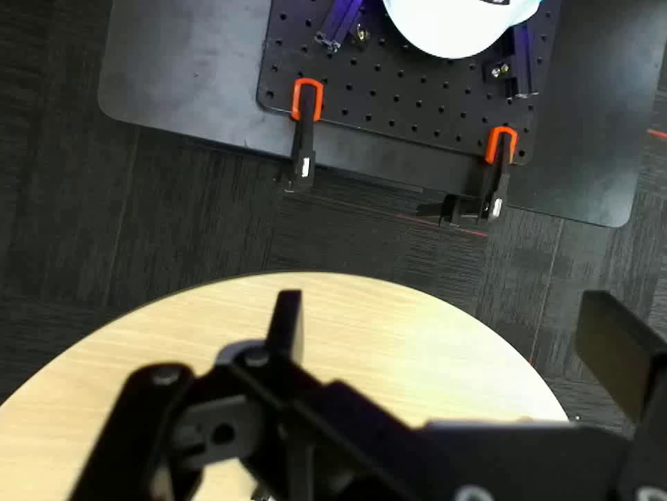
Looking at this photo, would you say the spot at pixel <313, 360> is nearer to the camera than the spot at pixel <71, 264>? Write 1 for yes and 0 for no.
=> 1
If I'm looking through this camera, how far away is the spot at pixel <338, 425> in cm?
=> 8.7
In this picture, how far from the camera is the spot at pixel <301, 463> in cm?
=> 9.7
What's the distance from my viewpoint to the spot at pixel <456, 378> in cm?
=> 69.4
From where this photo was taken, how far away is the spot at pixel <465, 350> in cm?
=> 69.3
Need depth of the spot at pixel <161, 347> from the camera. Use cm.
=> 60.7
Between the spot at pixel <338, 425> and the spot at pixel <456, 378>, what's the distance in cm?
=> 64.7
